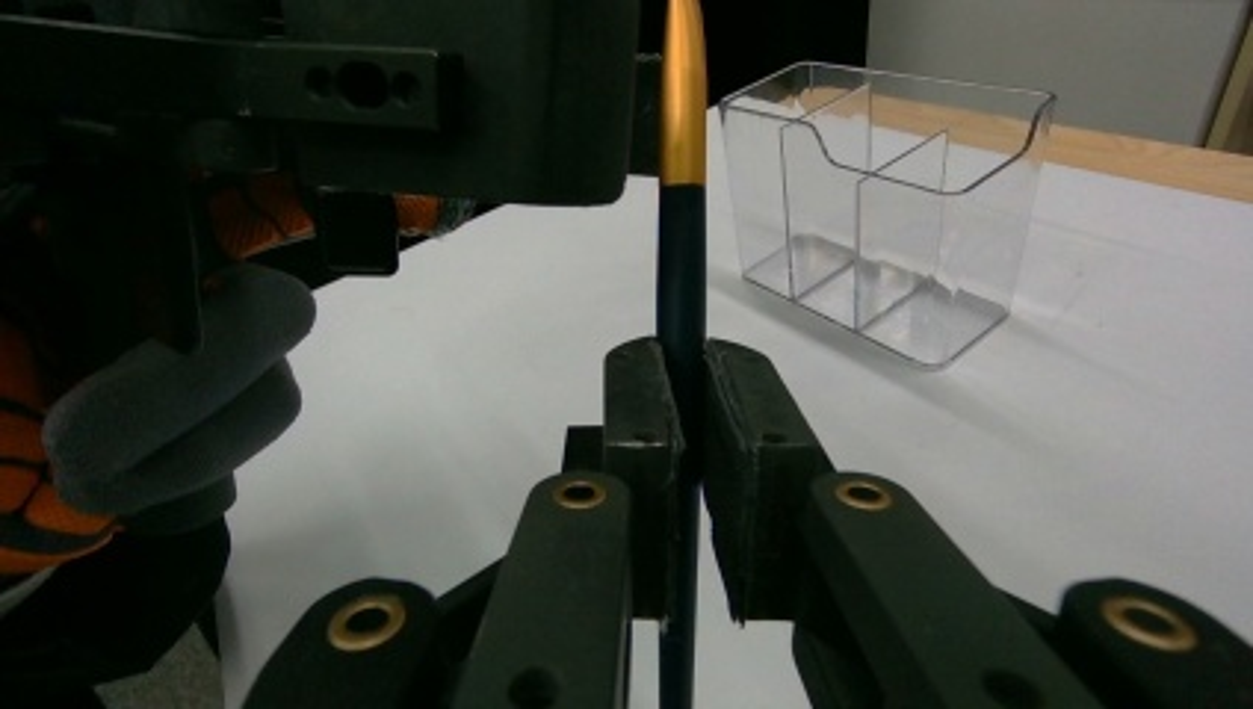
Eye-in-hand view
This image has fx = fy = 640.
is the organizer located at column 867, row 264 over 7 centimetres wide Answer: yep
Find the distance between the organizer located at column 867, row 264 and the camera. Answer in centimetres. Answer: It's about 27.8 centimetres away.
